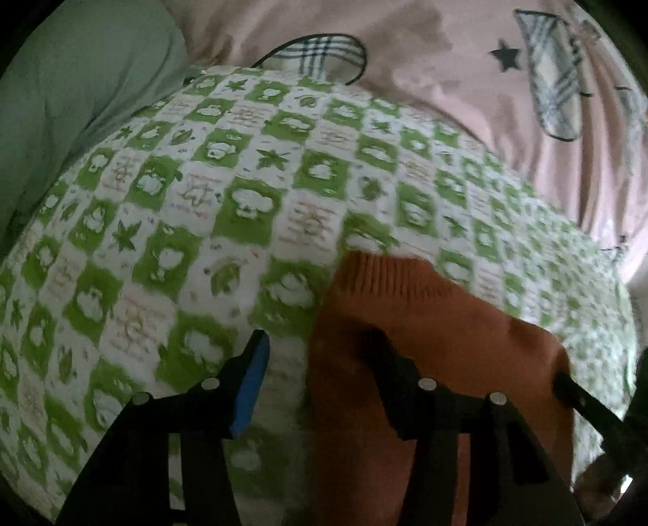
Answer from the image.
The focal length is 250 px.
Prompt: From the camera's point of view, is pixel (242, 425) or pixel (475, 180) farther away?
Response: Pixel (475, 180)

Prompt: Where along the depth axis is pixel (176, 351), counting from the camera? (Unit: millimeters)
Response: 113 millimeters

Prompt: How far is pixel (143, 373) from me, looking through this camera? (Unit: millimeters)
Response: 101 millimeters

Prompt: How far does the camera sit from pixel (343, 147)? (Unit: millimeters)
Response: 192 millimeters

